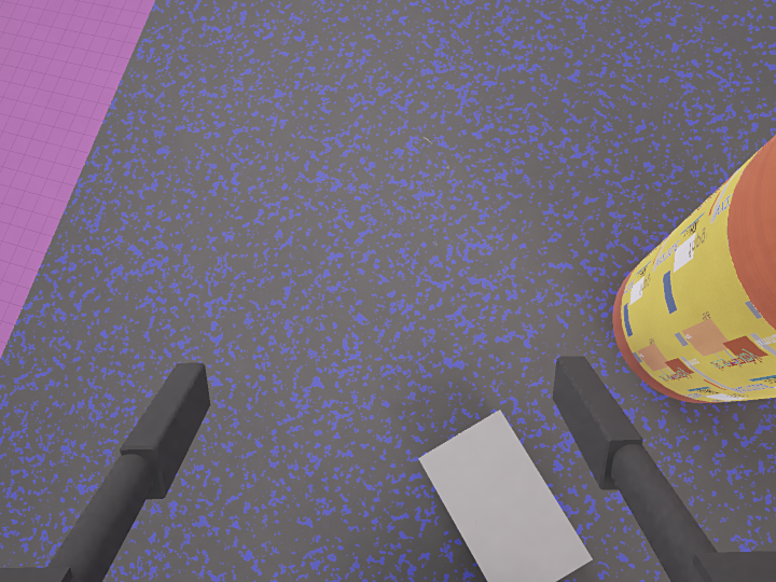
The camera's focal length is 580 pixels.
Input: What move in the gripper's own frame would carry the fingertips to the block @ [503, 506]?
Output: 4.5 cm right, 7.6 cm down and 4.1 cm forward
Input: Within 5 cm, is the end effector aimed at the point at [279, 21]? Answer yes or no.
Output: No
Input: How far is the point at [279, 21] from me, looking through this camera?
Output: 31.7 cm
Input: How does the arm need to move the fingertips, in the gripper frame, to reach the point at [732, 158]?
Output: 16.3 cm right, 3.3 cm up and 14.2 cm forward
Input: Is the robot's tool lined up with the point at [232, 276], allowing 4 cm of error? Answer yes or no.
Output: No
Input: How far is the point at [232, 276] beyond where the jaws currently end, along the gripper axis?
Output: 14.5 cm
